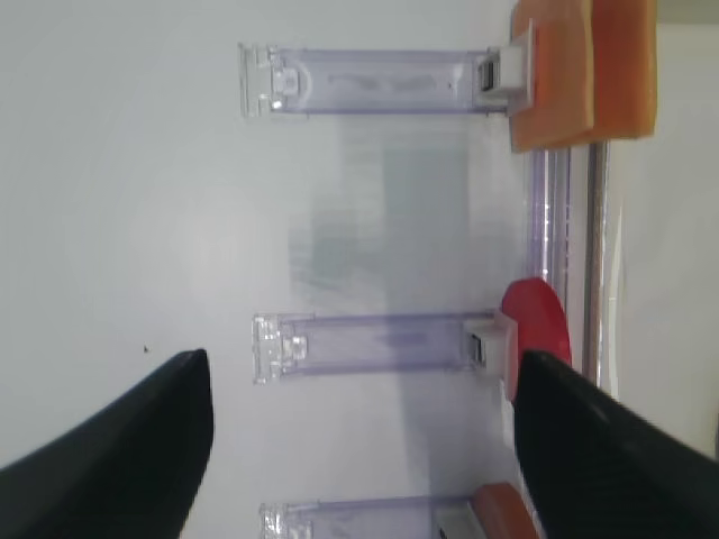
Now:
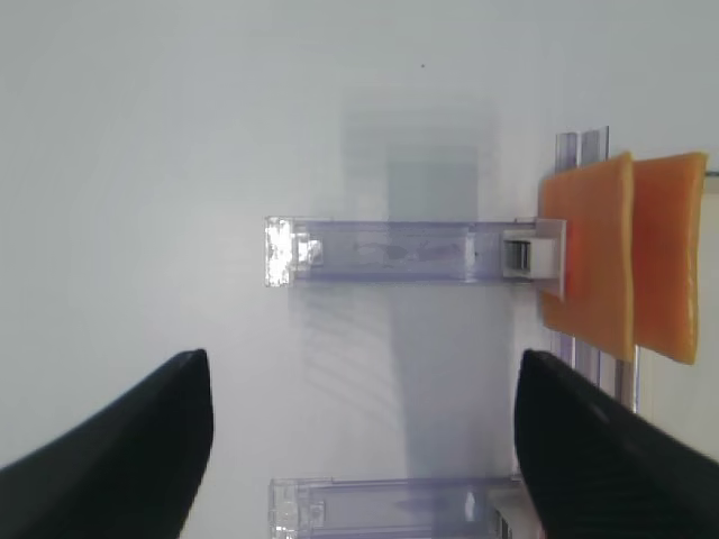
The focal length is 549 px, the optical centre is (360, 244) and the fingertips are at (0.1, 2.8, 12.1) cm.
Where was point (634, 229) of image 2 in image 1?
[594, 13]
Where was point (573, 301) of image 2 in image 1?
[541, 107]
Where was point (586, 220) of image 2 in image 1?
[552, 22]
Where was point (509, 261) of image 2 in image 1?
[481, 86]
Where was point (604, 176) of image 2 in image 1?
out of view
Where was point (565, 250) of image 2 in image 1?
[532, 58]
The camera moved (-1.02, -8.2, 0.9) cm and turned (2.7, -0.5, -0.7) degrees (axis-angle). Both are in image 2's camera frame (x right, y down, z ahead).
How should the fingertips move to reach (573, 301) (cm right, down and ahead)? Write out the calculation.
Same point in image 1: (541, 107)
Lens distortion: small
With the camera's turn undone = (541, 107) rotated by (-2.7, 0.5, 0.7) degrees = (546, 136)
Shift in y = 136 - 301 = -165 px
Pixels from centre = 136 - 244 = -108 px
Depth = (focal length × move down - pixels from centre × move ahead) / shift = (549 × (-8.2) - (-108) × 0.9) / (-165) = (-4501.8 - (-97.2)) / (-165) = -4404.6 / (-165) = 26.7 cm
Right of the camera = (x - centre x) × depth / focal length = (573 - 360) × 26.7 / 549 = 10.4 cm
Down from the camera = (y - centre y) × depth / focal length = (301 - 244) × 26.7 / 549 = 2.8 cm
From the fingertips = (right, down, depth) - fingertips = (10.4, 2.8, 26.7) - (0.1, 2.8, 12.1) = (10.3, 0.0, 14.6) cm
Is that point where the fingertips would close? no
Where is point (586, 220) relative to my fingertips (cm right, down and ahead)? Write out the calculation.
Same point in image 1: (552, 22)
Lens distortion: small
With the camera's turn undone = (552, 22) rotated by (-2.7, 0.5, 0.7) degrees = (556, 53)
Shift in y = 53 - 220 = -167 px
Pixels from centre = 53 - 244 = -191 px
Depth = (focal length × move down - pixels from centre × move ahead) / shift = (549 × (-8.2) - (-191) × 0.9) / (-167) = (-4501.8 - (-171.9)) / (-167) = -4329.9 / (-167) = 25.9 cm
Right of the camera = (x - centre x) × depth / focal length = (586 - 360) × 25.9 / 549 = 10.7 cm
Down from the camera = (y - centre y) × depth / focal length = (220 - 244) × 25.9 / 549 = -1.1 cm
From the fingertips = (right, down, depth) - fingertips = (10.7, -1.1, 25.9) - (0.1, 2.8, 12.1) = (10.6, -3.9, 13.8) cm
Is that point where the fingertips would close? no
